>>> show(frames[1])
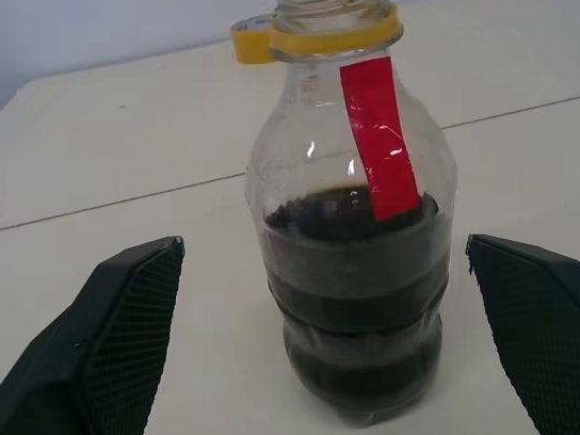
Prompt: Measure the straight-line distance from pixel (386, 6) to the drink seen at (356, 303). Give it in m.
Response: That's roughly 0.084 m.

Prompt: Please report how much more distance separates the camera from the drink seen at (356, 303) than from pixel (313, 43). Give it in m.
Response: Depth difference is 0.026 m.

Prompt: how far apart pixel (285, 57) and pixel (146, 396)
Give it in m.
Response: Estimated: 0.086 m.

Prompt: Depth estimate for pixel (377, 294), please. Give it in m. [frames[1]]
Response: Approximately 0.129 m.

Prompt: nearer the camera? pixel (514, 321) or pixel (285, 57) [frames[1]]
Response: That's pixel (514, 321).

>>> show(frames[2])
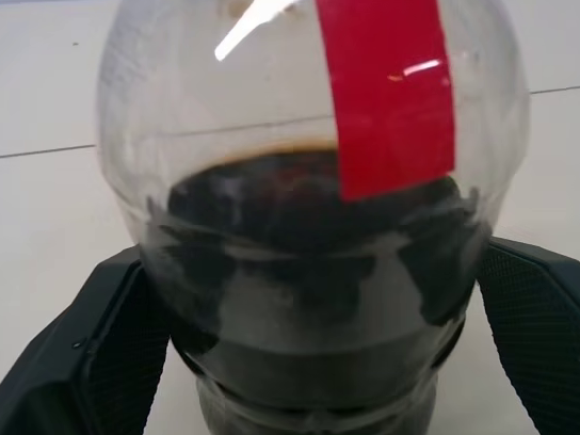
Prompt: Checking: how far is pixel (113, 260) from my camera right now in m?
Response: Approximately 0.076 m.

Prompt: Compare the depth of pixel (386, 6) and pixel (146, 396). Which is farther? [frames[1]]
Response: I think pixel (386, 6).

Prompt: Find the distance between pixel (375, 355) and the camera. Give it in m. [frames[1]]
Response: It's roughly 0.149 m from the lens.

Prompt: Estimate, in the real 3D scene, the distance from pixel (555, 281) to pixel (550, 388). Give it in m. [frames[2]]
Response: Just about 0.018 m.

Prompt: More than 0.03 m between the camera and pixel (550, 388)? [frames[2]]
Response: Yes.

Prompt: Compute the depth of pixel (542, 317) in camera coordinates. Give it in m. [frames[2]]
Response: Roughly 0.072 m from the viewpoint.

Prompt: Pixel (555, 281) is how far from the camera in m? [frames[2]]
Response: 0.070 m, roughly.

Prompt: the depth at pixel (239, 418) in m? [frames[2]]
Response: Maybe 0.079 m.

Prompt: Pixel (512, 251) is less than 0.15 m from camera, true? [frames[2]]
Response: Yes.

